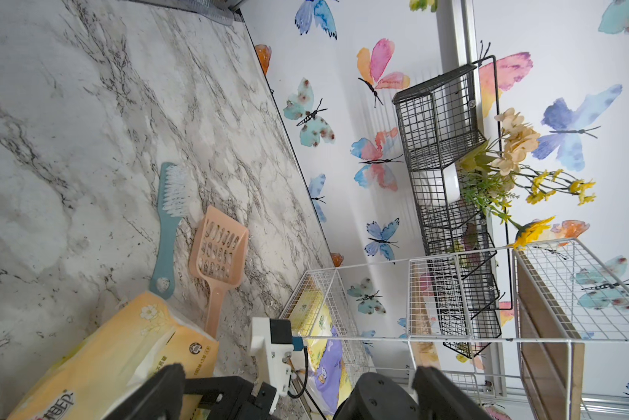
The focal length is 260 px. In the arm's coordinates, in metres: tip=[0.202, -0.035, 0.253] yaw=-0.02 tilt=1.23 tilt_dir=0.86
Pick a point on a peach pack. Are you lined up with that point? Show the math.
Peach pack: at (104, 368)
Spot straight below the gripper: (33, 354)
Offset right in the image ≈ 0.021 m
Offset up in the image ≈ -0.009 m
Image right, in the arm's axes = (cos(yaw), sin(yaw)) = (cos(-0.02), sin(-0.02)) = (1.000, -0.020)
Image up, in the arm's axes = (-sin(yaw), cos(yaw)) = (0.020, 1.000)
Move = offset right · image right + offset up · image up = 0.021 · (1.000, -0.020) + (-0.009) · (0.020, 1.000) = (0.021, -0.009) m
New position = tip + move = (0.202, -0.035) + (0.021, -0.009) = (0.223, -0.044) m
Distance to move = √(0.021² + (-0.009)²) = 0.023 m
Lined up (within 0.02 m)? 0.023 ≥ 0.02, so no
